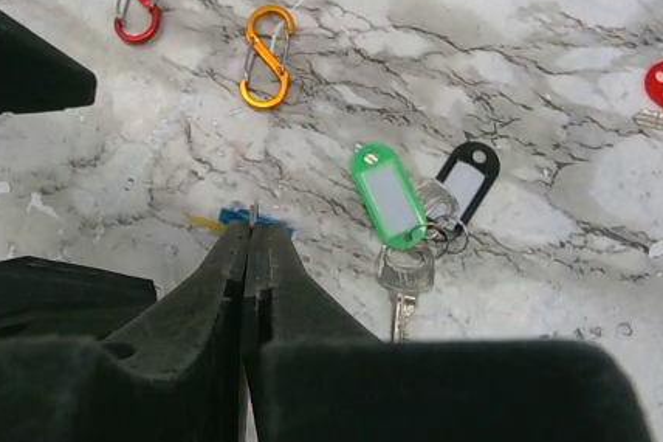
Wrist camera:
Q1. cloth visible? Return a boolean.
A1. False

Q2. Check whether the camera can see an orange carabiner. Return a boolean.
A2. True

Q3. Any black tag in view? Return a boolean.
A3. True

Q4. The green tag — how wide is it in reality? If something is missing from the image, reply "NOT_FOUND".
A4. 0.9 inches

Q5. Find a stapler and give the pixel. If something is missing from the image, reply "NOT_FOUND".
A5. NOT_FOUND

